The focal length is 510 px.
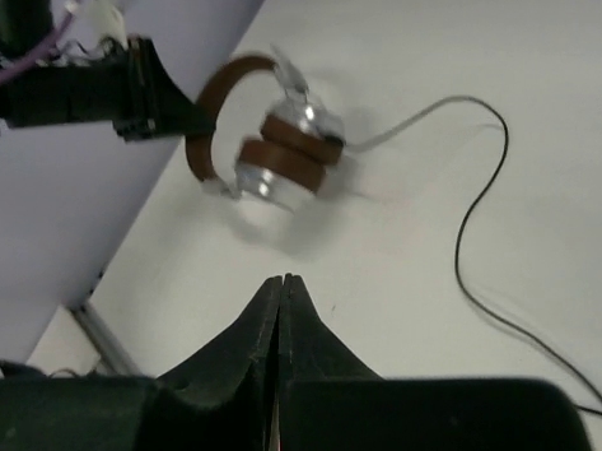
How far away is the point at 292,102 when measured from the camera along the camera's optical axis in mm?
448

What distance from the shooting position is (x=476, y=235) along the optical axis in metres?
0.40

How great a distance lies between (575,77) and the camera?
0.40m

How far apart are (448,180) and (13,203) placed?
61.7 cm

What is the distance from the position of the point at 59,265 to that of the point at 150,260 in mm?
201

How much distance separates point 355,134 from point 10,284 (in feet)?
1.88

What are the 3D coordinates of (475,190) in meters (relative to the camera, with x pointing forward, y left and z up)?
(0.417, -0.145, 0.029)

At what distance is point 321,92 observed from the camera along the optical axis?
1.981 feet

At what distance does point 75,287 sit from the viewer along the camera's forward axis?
81.7 centimetres

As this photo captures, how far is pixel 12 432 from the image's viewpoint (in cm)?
3.1

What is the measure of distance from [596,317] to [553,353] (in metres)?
0.04

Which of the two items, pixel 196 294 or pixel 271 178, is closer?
pixel 271 178

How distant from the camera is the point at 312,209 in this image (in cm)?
53.2

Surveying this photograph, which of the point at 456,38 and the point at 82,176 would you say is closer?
the point at 456,38

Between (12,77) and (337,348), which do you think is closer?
(337,348)

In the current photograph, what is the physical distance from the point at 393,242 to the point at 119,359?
0.41 metres

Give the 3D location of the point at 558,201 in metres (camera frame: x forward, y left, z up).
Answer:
(0.368, -0.190, 0.017)

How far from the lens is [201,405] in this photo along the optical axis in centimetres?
4.1

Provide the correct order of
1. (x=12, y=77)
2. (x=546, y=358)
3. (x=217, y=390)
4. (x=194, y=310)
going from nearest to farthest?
(x=217, y=390) → (x=546, y=358) → (x=12, y=77) → (x=194, y=310)

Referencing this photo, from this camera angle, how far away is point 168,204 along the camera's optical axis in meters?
0.72

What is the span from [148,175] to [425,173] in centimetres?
52.8

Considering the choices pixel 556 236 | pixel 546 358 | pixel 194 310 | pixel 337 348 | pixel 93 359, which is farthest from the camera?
pixel 93 359

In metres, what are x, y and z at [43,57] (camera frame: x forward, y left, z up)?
(0.432, 0.223, 0.145)
